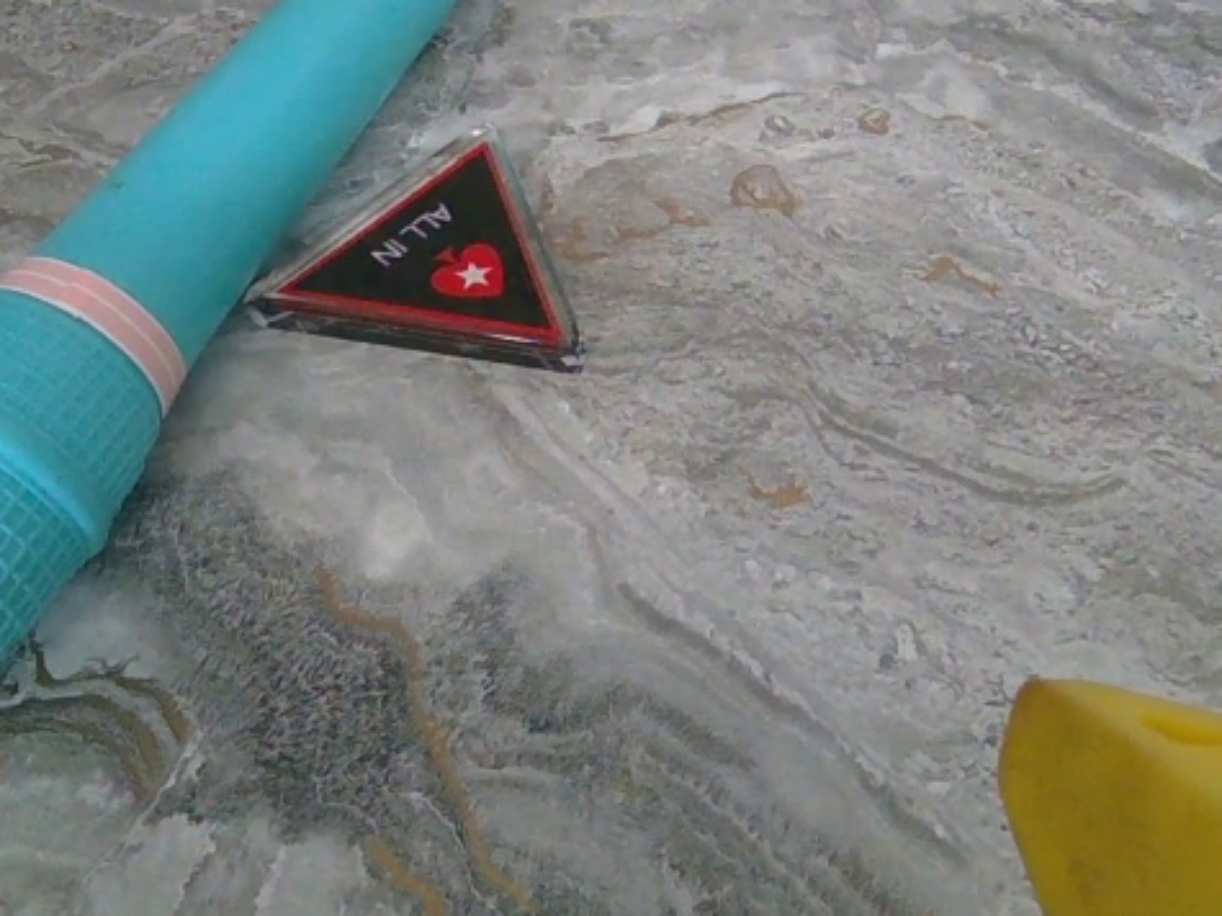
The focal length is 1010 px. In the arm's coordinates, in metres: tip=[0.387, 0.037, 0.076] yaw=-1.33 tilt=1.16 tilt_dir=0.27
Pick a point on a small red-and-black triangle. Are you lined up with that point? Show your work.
Small red-and-black triangle: at (438, 258)
Spot straight below the gripper: (527, 900)
Offset right in the picture ≈ -0.014 m
Offset up in the picture ≈ 0.115 m
Picture right, in the arm's axes = (cos(yaw), sin(yaw)) = (cos(-1.33), sin(-1.33)) = (0.238, -0.971)
Picture up, in the arm's axes = (-sin(yaw), cos(yaw)) = (0.971, 0.238)
Move = offset right · picture right + offset up · picture up = -0.014 · (0.238, -0.971) + 0.115 · (0.971, 0.238) = (0.108, 0.041) m
Goal = tip + move = (0.387, 0.037) + (0.108, 0.041) = (0.495, 0.078) m
Distance to move = √(0.108² + 0.041²) = 0.116 m
Lined up (within 0.02 m)? 0.116 ≥ 0.02, so no
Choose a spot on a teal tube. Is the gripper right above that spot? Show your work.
Teal tube: at (158, 258)
Spot straight below the gripper: (527, 900)
Offset right in the picture ≈ -0.060 m
Offset up in the picture ≈ 0.095 m
Picture right, in the arm's axes = (cos(yaw), sin(yaw)) = (cos(-1.33), sin(-1.33)) = (0.238, -0.971)
Picture up, in the arm's axes = (-sin(yaw), cos(yaw)) = (0.971, 0.238)
Move = offset right · picture right + offset up · picture up = -0.060 · (0.238, -0.971) + 0.095 · (0.971, 0.238) = (0.078, 0.081) m
Goal = tip + move = (0.387, 0.037) + (0.078, 0.081) = (0.465, 0.118) m
Distance to move = √(0.078² + 0.081²) = 0.112 m
Lined up (within 0.02 m)? 0.112 ≥ 0.02, so no
